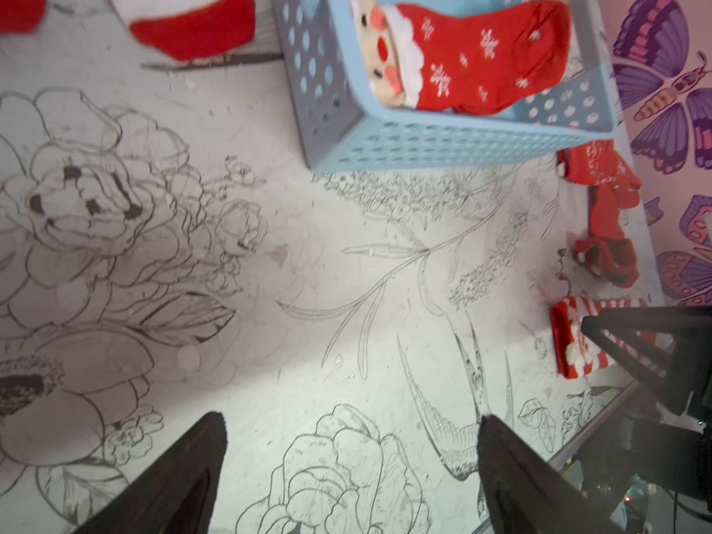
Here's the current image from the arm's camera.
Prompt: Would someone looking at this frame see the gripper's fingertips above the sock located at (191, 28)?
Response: No.

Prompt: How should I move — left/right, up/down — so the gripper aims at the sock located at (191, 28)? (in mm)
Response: Left 93 mm, up 122 mm.

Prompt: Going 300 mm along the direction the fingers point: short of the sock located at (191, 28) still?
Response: No.

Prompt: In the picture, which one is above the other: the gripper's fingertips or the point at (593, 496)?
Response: The gripper's fingertips.

